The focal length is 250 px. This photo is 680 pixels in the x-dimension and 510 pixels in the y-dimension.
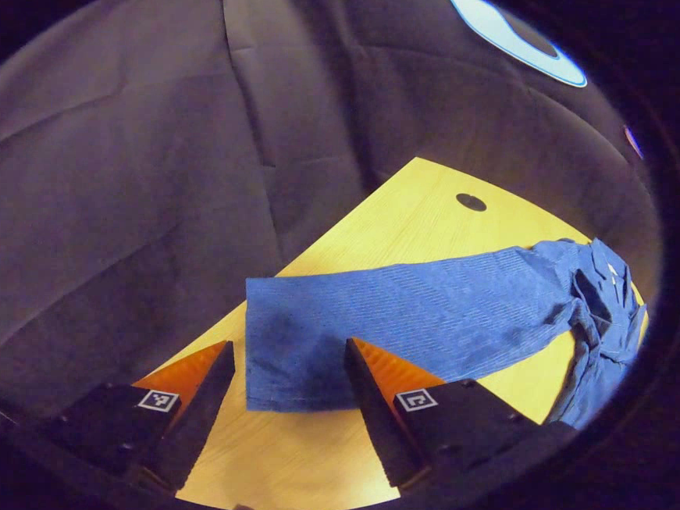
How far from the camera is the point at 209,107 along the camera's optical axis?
372mm

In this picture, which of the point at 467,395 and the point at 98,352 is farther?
the point at 98,352

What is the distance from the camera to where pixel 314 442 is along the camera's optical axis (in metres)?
0.125

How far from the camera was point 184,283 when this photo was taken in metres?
0.519

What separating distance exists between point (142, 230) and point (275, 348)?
43.0 cm

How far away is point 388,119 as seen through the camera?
1.584ft

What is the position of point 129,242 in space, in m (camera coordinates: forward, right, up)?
(0.375, -0.421, 0.032)

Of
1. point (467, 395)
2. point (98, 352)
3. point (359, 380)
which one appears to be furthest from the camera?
point (98, 352)

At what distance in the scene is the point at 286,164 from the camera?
57.2 centimetres

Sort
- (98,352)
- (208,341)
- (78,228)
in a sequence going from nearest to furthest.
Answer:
(208,341)
(78,228)
(98,352)

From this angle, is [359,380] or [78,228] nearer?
[359,380]

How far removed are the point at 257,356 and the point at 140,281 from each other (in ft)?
1.493

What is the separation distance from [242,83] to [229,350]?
0.566 meters

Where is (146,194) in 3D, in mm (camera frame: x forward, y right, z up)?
(365, -368, 141)

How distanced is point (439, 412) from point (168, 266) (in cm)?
58.6

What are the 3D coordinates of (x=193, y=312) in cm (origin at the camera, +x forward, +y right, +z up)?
(57.5, -39.2, -18.1)

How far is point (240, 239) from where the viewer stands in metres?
0.591

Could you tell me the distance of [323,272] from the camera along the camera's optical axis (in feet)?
0.825

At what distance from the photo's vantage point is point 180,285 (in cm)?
51.4

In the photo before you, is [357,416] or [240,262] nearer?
[357,416]

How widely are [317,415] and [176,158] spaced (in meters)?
0.520

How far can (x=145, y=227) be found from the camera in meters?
0.392

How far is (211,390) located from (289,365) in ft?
0.276
